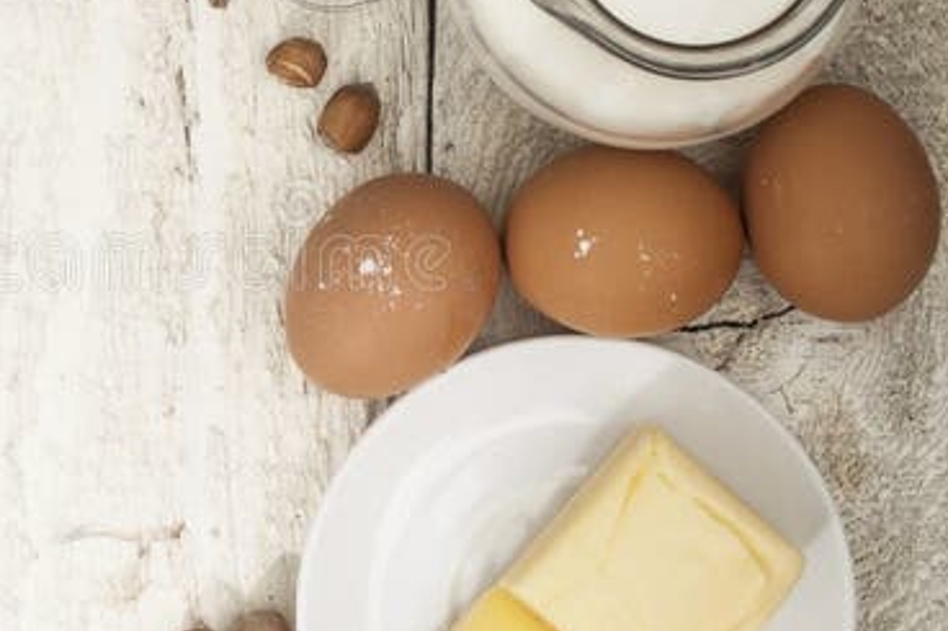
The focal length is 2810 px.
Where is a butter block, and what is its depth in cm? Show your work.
Pixel: (655, 570)
Edge pixels: (555, 518), (763, 624)
Size in the image = √((763 − 555)² + (624 − 518)²) = 233 px
Actual size ≈ 5.8 cm
Depth = focal length × actual size / size in the image = 2810 × 5.8 / 233 = 69.9 cm
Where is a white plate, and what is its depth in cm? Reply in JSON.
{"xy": [488, 513], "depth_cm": 72.5}
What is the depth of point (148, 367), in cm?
74.7
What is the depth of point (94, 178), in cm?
74.6
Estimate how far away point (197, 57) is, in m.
0.743
